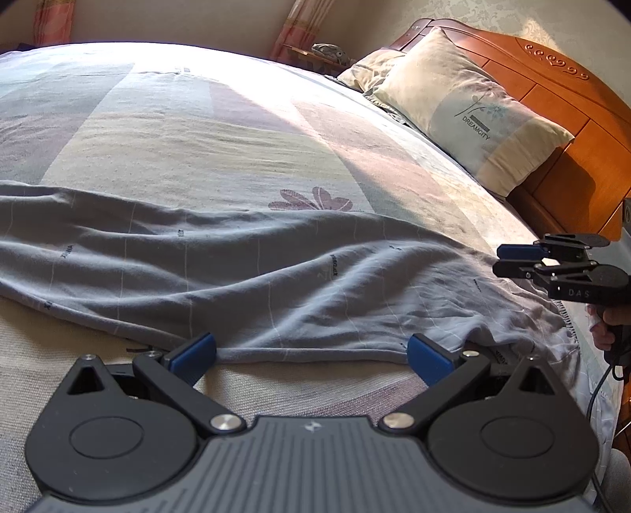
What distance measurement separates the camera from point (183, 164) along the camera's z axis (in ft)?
0.83

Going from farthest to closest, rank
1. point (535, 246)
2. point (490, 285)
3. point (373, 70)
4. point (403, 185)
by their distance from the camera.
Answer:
point (373, 70) > point (403, 185) > point (490, 285) > point (535, 246)

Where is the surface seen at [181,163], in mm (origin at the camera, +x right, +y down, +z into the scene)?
(-127, -100, 253)

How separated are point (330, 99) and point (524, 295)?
0.69m

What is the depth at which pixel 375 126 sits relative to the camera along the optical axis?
662 millimetres

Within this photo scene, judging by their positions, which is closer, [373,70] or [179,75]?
[179,75]

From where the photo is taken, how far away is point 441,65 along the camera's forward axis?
752mm

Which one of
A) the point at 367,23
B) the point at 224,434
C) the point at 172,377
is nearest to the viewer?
the point at 224,434

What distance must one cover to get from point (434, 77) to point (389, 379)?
3.239ft

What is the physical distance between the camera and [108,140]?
0.23 m

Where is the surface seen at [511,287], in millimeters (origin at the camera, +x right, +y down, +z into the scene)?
(276, 29, 340)

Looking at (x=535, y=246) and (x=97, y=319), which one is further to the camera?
(x=535, y=246)

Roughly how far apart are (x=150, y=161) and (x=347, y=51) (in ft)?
7.33

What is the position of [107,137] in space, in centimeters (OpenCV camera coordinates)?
(-21.7, -13.7, 23.4)

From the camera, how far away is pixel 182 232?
0.618 feet

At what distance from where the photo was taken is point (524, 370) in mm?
70

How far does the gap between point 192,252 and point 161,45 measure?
1.08m

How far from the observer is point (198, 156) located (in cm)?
27.3

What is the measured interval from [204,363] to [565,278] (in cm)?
28.8

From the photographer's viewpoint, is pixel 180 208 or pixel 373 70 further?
pixel 373 70

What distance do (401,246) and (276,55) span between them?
7.062 feet

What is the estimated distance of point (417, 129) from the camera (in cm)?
92.4

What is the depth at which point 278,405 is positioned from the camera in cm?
14.0
